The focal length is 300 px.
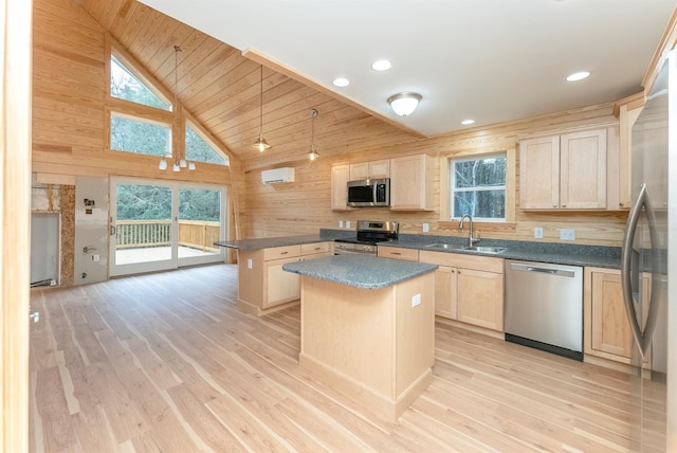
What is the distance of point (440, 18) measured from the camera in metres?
1.79

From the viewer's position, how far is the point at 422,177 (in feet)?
13.3

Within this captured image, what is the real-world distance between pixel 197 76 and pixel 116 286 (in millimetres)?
3995

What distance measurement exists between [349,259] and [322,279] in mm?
486

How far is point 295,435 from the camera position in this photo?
5.85 ft

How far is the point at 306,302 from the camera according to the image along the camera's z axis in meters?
2.46

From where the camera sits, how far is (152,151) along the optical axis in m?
6.16

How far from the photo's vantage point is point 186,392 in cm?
219

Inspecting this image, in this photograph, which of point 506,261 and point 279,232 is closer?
point 506,261

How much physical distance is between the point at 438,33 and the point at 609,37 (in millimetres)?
1105

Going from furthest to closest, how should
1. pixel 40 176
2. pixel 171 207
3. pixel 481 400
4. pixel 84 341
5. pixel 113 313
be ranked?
pixel 171 207, pixel 40 176, pixel 113 313, pixel 84 341, pixel 481 400

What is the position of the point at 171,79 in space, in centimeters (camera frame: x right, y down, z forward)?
(-331, -291, 589)

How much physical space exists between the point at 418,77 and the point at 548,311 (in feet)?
8.08

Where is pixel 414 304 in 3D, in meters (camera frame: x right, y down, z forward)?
(0.55, 0.57, 2.17)

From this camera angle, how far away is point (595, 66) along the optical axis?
2.29 m

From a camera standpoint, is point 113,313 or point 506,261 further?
point 113,313

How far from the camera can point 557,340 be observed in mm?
2764

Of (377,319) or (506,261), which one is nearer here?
(377,319)

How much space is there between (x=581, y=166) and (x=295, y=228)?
4.80 m

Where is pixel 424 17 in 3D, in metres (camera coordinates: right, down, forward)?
(0.52, -1.25, 1.78)

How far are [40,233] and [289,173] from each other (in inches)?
174

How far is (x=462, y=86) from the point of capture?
8.82ft

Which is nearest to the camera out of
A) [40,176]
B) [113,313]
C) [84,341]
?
[84,341]
